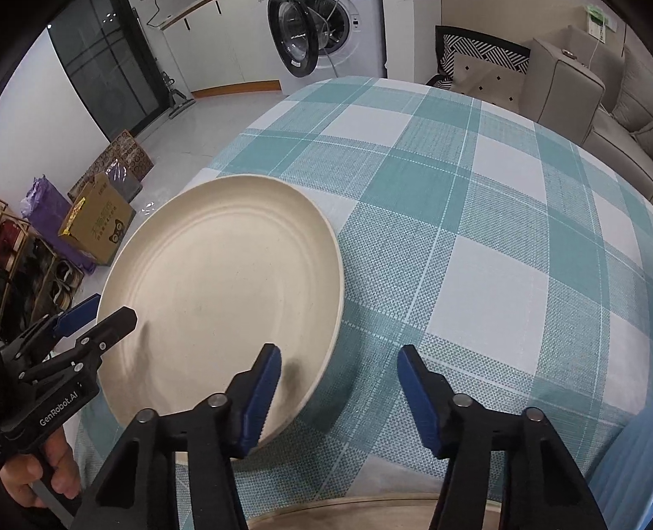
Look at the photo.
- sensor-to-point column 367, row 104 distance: 10.5 inches
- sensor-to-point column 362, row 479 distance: 3.8 inches
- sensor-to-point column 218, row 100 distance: 62.8 inches
